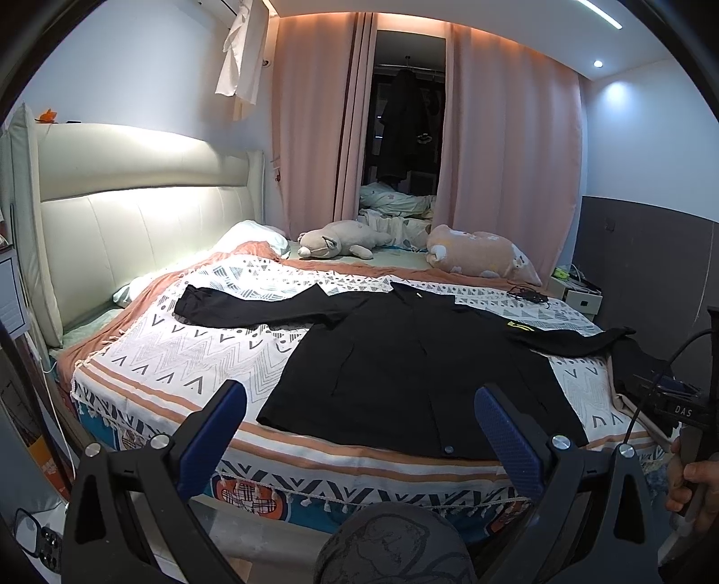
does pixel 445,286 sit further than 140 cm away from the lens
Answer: No.
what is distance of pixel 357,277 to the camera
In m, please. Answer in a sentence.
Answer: Pixel 357,277 is at a depth of 1.141 m.
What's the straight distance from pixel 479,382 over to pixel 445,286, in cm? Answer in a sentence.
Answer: Pixel 479,382 and pixel 445,286 are 66.3 cm apart.
